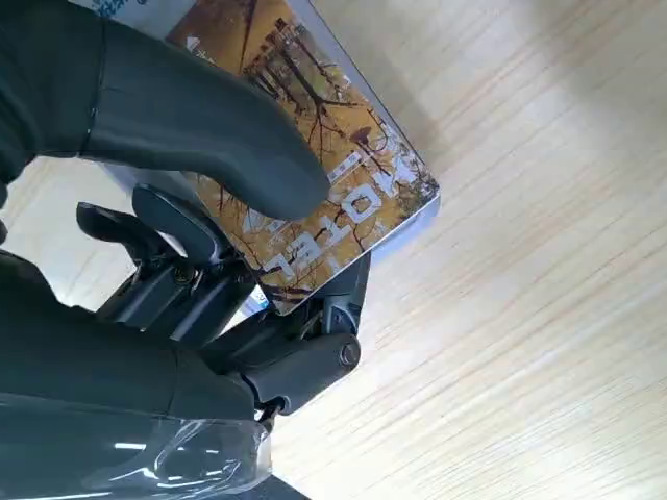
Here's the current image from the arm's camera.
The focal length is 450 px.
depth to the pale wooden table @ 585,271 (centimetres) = 19.9
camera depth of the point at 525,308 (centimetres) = 21.0
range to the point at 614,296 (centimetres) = 20.5
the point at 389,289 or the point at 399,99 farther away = point at 389,289
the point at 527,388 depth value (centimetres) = 23.4
